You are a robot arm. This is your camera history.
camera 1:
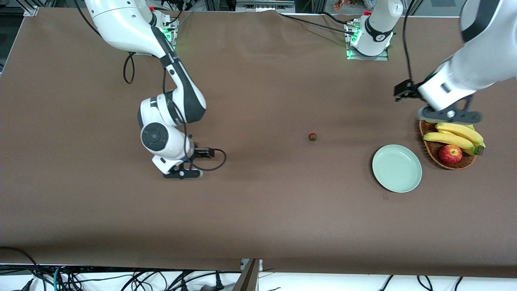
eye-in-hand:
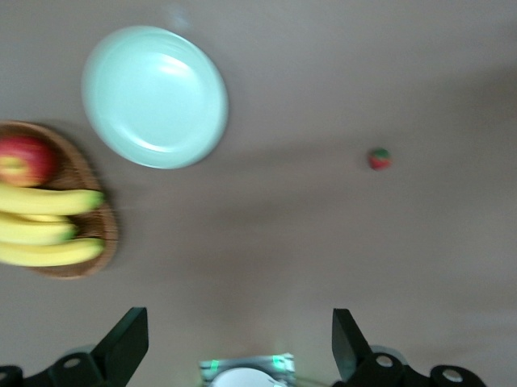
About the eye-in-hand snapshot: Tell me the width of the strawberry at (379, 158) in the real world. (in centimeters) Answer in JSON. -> {"result_cm": 4}
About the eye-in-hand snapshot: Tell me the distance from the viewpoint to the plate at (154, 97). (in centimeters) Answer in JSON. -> {"result_cm": 47}
